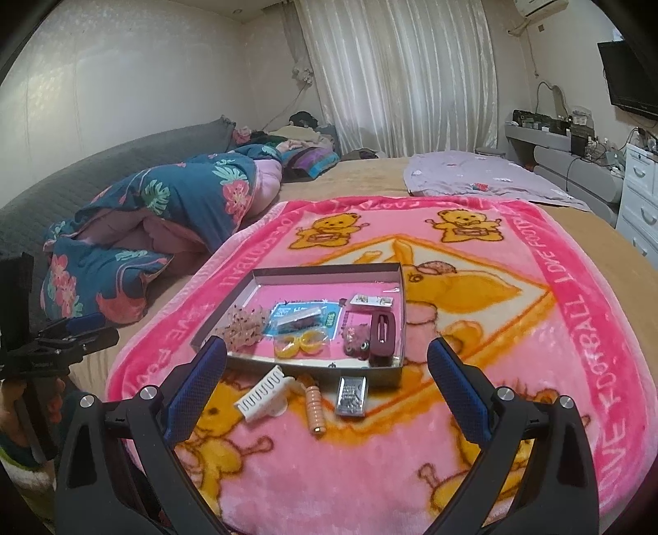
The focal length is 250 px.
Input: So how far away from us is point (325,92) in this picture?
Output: 2320 millimeters
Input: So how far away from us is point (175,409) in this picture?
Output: 64 millimeters
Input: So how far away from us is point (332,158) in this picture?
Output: 1609 millimeters
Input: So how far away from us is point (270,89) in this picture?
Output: 2416 millimeters
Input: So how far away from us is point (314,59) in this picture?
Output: 2097 millimeters
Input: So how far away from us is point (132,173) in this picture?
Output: 1067 millimeters
